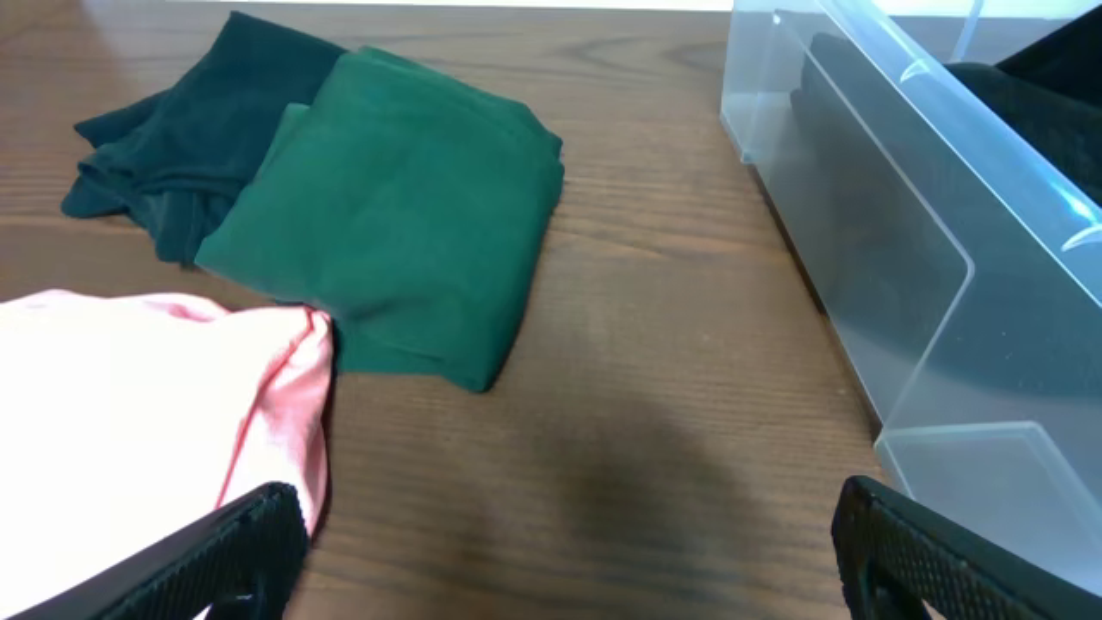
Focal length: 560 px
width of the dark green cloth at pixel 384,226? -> Probably around 12.6 centimeters.
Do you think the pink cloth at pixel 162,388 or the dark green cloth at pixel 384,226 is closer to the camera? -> The pink cloth.
